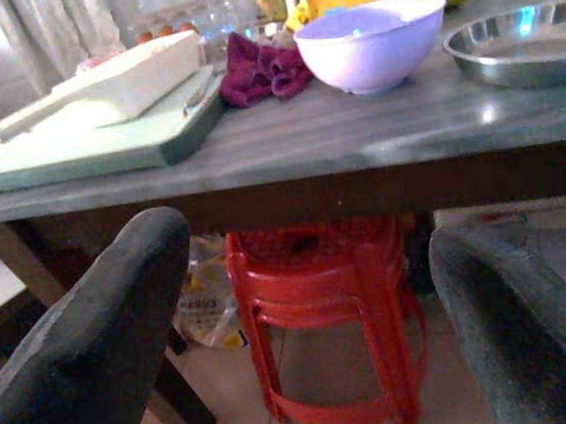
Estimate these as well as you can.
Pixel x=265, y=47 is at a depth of 0.46 m.
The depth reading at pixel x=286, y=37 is 0.54 m.
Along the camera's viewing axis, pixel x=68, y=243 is 0.45 m out.
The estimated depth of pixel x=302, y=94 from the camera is 0.41 m.
